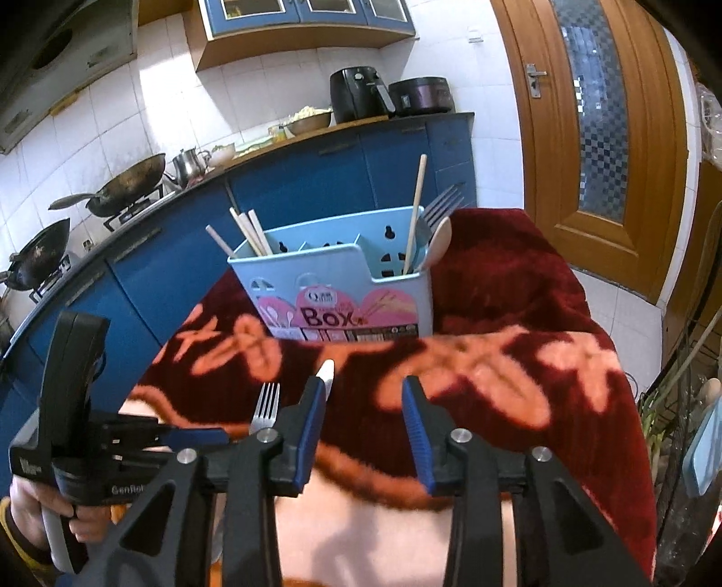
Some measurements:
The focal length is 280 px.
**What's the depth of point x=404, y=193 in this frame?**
1.029 m

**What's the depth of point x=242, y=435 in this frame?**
0.212 m

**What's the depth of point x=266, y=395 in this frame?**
0.238 m

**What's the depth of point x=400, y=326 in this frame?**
0.257 m

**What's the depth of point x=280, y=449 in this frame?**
0.075 m

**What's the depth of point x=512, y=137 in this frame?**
1.014 m

